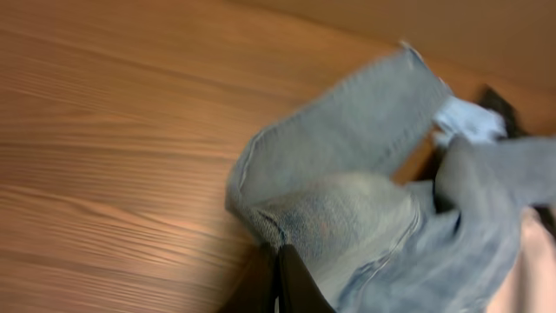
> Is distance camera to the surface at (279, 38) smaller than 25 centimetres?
Nope
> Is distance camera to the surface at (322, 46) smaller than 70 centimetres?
Yep
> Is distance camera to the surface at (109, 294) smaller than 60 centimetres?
Yep
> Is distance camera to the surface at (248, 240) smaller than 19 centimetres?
Nope
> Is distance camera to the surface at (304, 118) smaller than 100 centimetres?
Yep
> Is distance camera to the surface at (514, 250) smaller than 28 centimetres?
Nope
